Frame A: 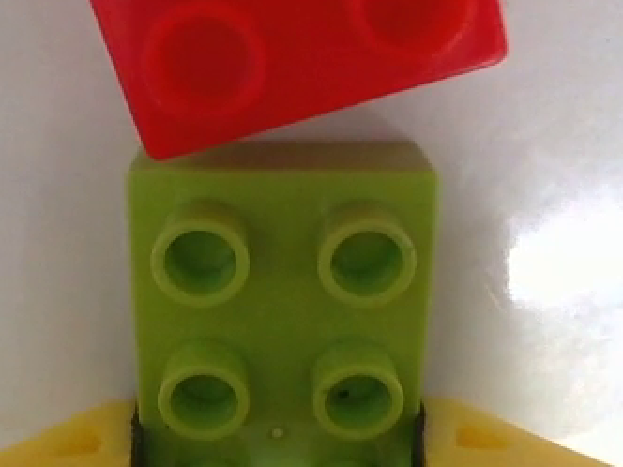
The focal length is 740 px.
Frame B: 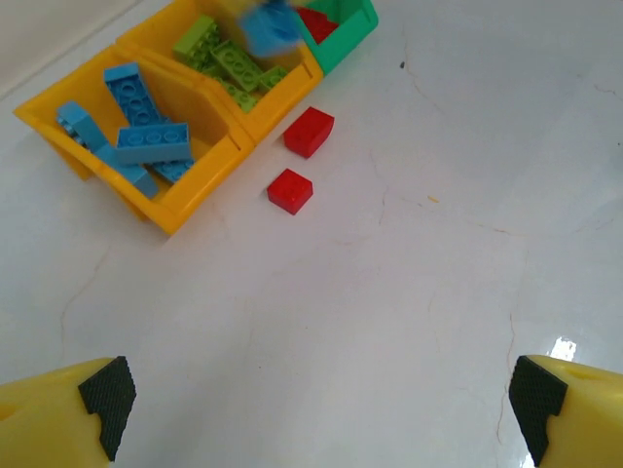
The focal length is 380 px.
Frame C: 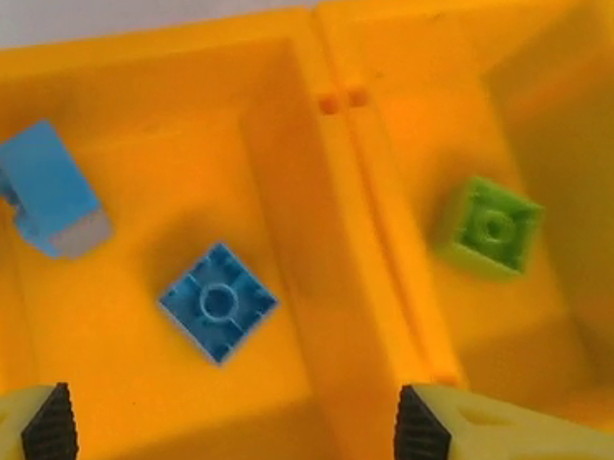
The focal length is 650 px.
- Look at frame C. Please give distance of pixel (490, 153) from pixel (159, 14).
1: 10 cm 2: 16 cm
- 2: 16 cm
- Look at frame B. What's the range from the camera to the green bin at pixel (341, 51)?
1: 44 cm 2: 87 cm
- 1: 44 cm
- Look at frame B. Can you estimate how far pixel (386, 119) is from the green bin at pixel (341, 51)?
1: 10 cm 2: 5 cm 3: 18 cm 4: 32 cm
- 1: 10 cm
